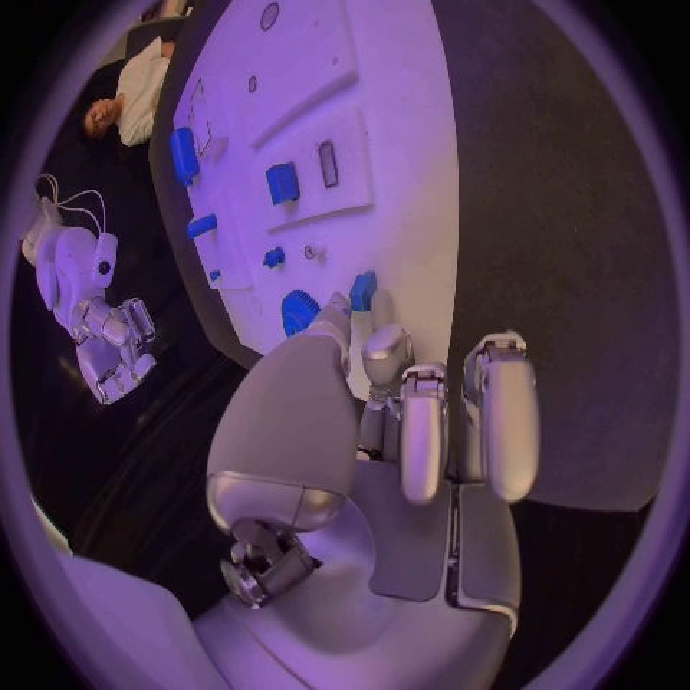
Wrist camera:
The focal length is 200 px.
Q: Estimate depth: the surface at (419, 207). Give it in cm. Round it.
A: 10 cm
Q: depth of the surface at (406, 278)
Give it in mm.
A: 134 mm
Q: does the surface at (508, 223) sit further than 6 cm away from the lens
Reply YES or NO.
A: YES
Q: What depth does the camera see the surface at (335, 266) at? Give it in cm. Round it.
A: 16 cm
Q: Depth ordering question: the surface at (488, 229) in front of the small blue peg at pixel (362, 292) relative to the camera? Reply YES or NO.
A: YES
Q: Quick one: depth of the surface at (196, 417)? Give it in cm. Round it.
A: 67 cm
